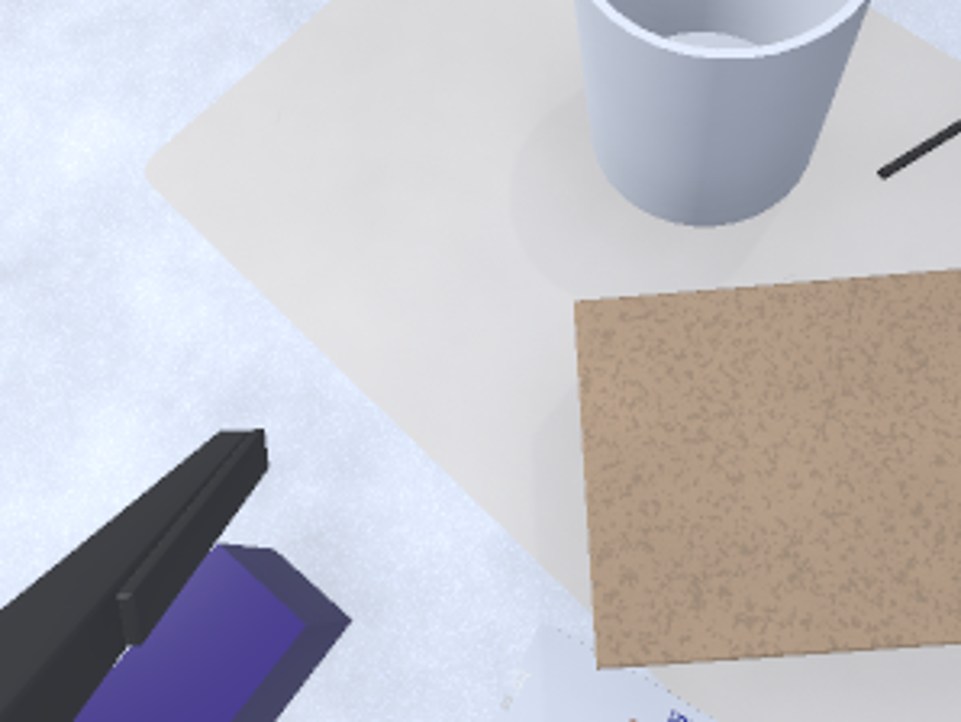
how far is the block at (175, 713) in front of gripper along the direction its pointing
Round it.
9 cm

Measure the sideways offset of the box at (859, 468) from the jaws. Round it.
right 5 cm

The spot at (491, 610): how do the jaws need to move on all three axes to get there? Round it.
left 5 cm, down 14 cm, forward 13 cm

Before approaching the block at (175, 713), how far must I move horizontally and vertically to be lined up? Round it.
left 13 cm, down 13 cm

